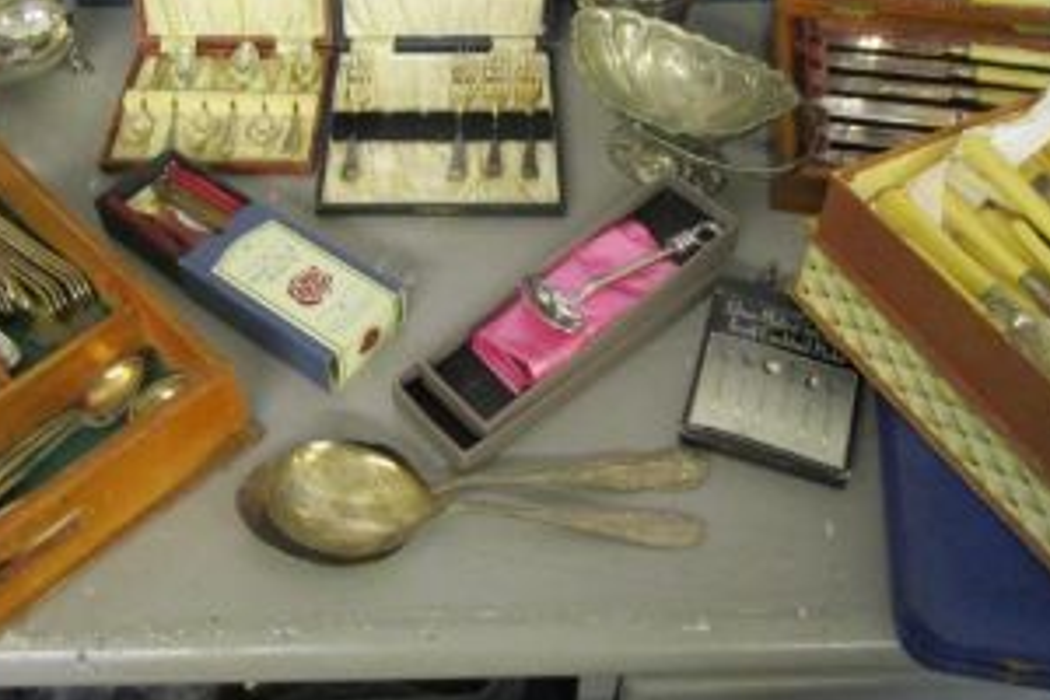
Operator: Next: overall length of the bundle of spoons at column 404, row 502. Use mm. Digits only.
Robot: 237
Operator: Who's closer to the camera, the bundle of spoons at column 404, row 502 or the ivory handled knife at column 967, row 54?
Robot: bundle of spoons
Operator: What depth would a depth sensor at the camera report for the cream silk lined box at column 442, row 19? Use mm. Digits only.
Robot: 1059
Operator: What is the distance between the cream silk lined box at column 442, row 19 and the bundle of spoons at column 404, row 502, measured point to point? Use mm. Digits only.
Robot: 350
